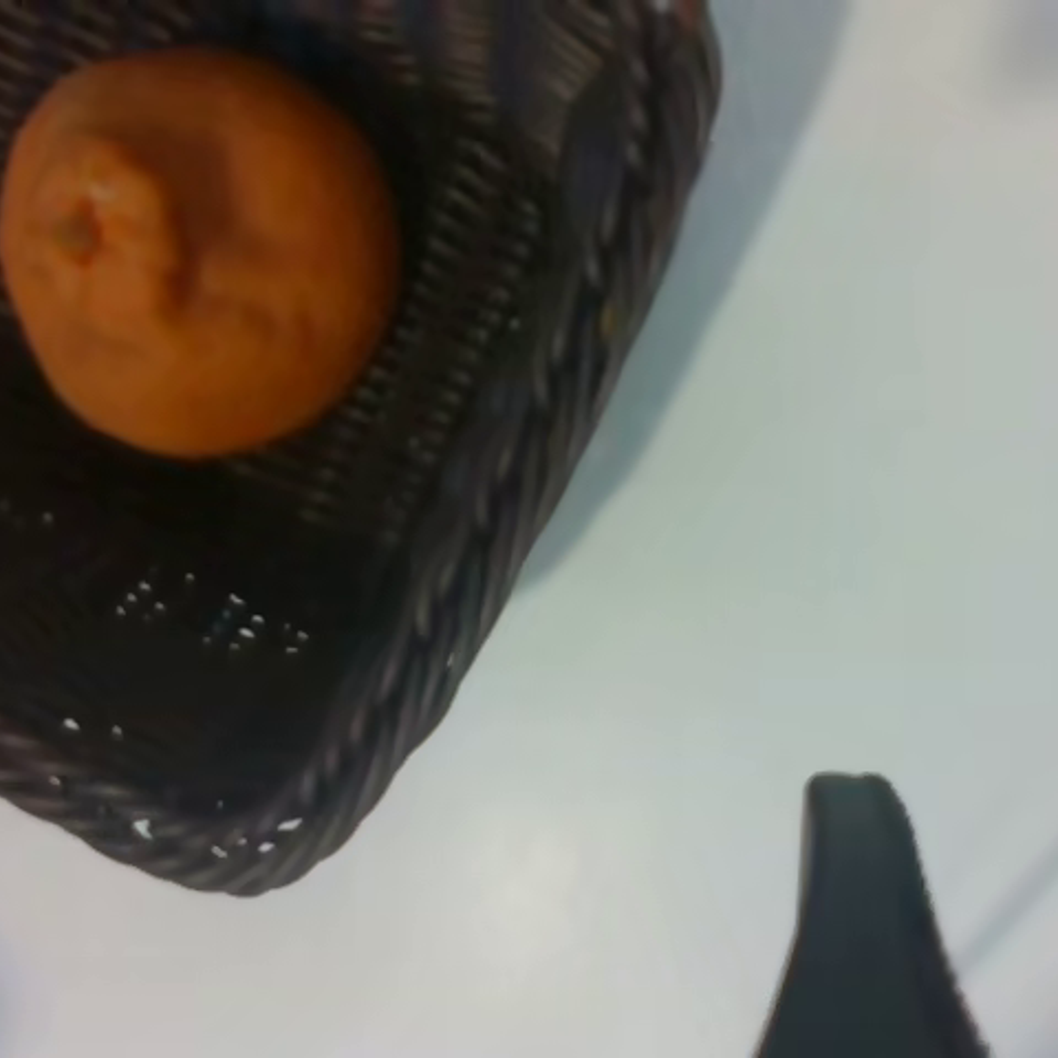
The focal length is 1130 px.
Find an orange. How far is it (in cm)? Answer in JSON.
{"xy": [197, 243], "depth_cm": 21.8}
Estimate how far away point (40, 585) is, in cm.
23.8
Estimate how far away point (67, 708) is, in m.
0.211
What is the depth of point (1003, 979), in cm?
29.5
